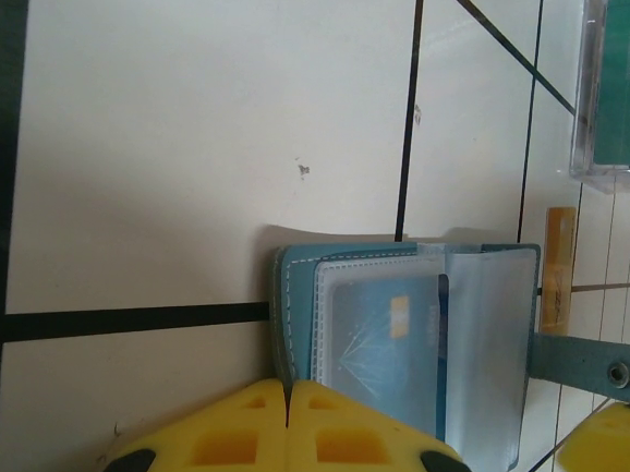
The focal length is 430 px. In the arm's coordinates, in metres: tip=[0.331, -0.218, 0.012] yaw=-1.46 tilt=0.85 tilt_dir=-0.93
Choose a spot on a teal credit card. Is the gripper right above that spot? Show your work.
Teal credit card: at (614, 116)
Spot straight below the gripper: (275, 398)
Offset right in the image ≈ 0.235 m
Offset up in the image ≈ 0.095 m
Image right, in the arm's axes = (cos(yaw), sin(yaw)) = (cos(-1.46), sin(-1.46)) = (0.111, -0.994)
Image up, in the arm's axes = (-sin(yaw), cos(yaw)) = (0.994, 0.111)
Move = offset right × image right + offset up × image up = 0.235 × (0.111, -0.994) + 0.095 × (0.994, 0.111) = (0.121, -0.223) m
New position = tip + move = (0.331, -0.218) + (0.121, -0.223) = (0.452, -0.441) m
Length of the move = √(0.121² + (-0.223)²) = 0.254 m
Lined up (within 0.02 m)? 0.254 ≥ 0.02, so no
